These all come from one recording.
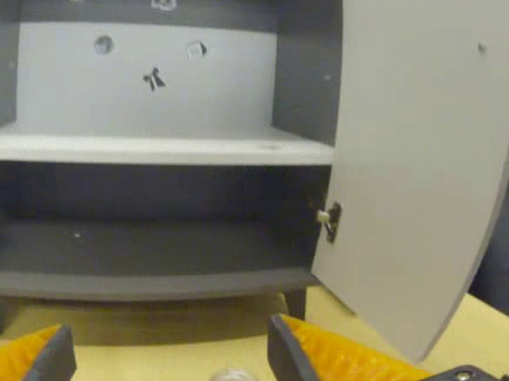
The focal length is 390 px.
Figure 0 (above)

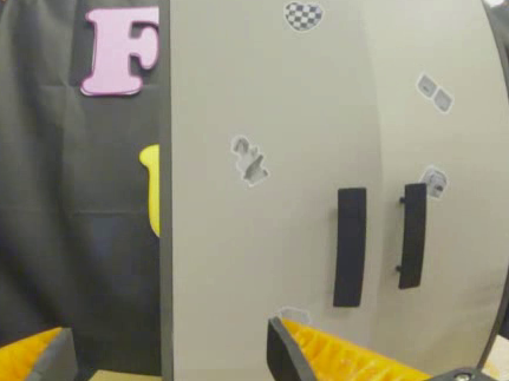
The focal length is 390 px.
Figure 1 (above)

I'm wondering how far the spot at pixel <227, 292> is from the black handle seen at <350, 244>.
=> 0.168 m
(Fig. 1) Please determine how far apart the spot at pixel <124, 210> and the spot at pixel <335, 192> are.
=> 0.704 m
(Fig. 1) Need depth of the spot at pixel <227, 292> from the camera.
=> 0.467 m
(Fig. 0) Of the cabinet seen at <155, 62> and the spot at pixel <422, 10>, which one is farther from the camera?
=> The cabinet seen at <155, 62>
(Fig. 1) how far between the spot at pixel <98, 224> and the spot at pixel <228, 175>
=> 0.636 m
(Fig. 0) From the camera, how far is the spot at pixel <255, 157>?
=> 0.483 m
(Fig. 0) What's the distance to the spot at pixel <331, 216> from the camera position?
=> 0.529 m
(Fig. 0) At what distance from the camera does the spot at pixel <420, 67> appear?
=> 0.359 m
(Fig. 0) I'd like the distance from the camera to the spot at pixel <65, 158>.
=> 0.394 m
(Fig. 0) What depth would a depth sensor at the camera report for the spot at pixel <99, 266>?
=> 0.511 m
